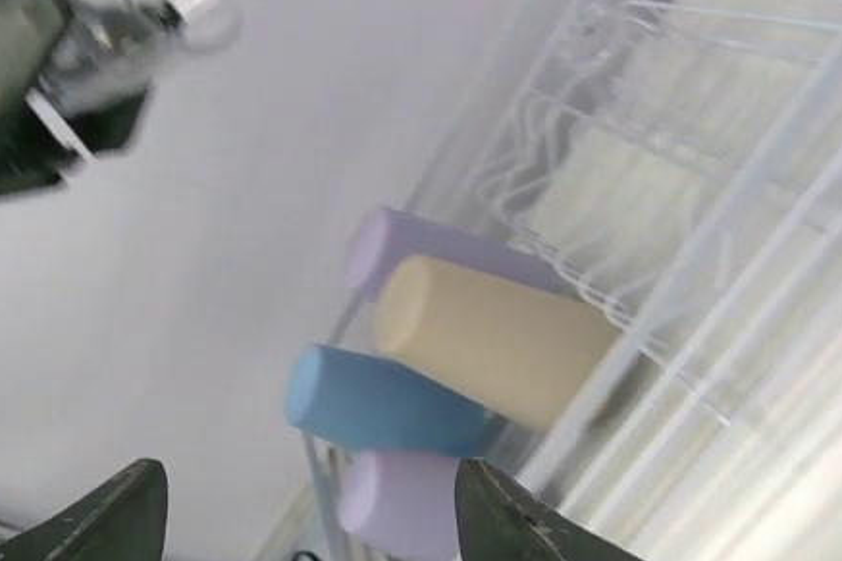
**Question:** A hand sweeping in sideways from the left side of the frame would come level with which one first, the beige tumbler located at 515,346 or the blue tumbler located at 357,401?
**Answer:** the blue tumbler

**Question:** Suppose a camera move to centre the rack located at 708,141 is too small. Which side of centre will the rack located at 708,141 still be on, right or left?
**Answer:** right

**Question:** Is a leftward move in the image the correct choice for getting from the beige tumbler located at 515,346 to the blue tumbler located at 357,401?
**Answer:** yes

**Question:** In the camera's view, which direction should the gripper travel to get farther from the lavender tumbler located at 395,504, right or left?
**Answer:** left

